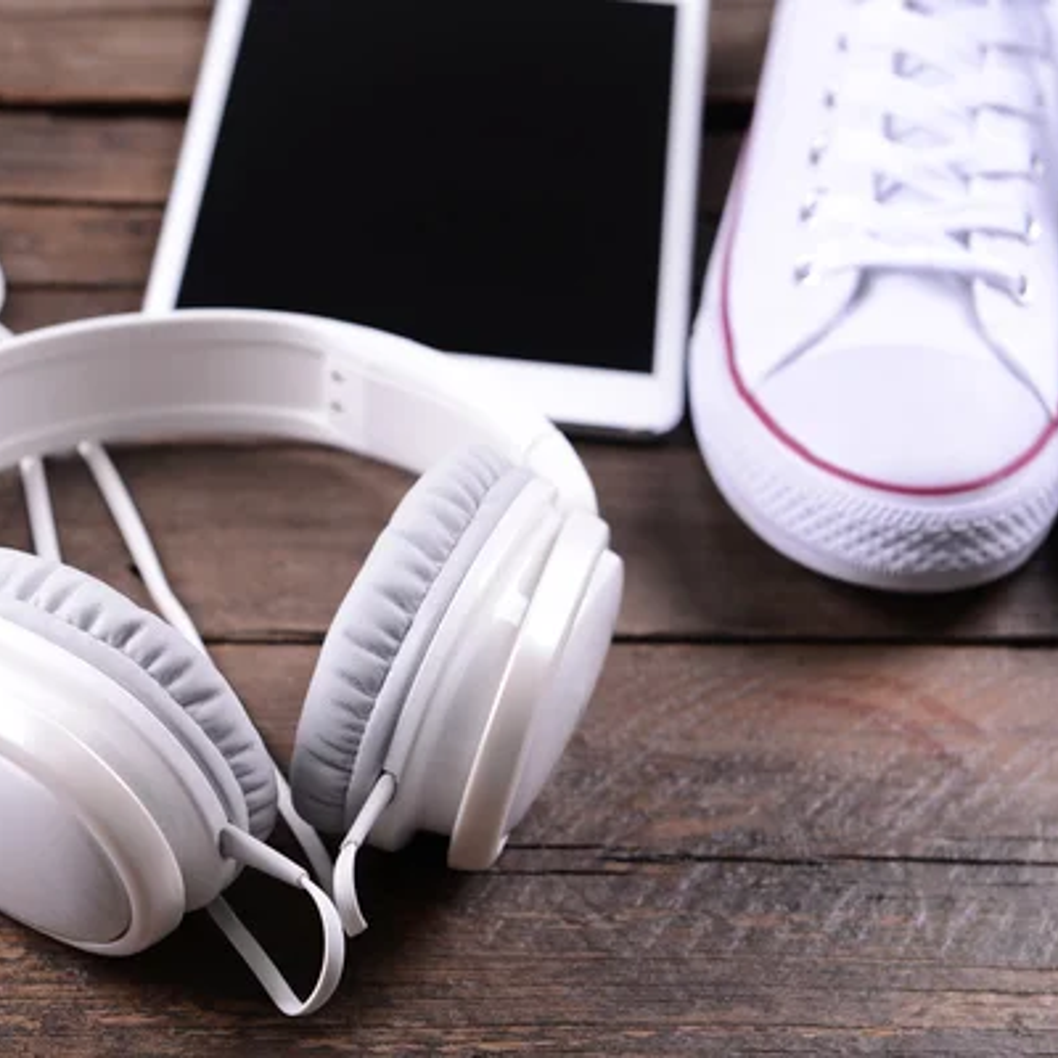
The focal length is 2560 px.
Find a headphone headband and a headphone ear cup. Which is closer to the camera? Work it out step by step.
Headphone headband: at (117, 408), depth ~ 60.3 cm
Headphone ear cup: at (392, 630), depth ~ 49.3 cm
Depths: 49.3 < 60.3
Closer to the camera: headphone ear cup
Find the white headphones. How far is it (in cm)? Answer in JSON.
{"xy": [125, 694], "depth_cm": 47.6}
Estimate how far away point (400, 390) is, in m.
0.58
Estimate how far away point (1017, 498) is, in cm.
58.2
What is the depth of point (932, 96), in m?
0.64
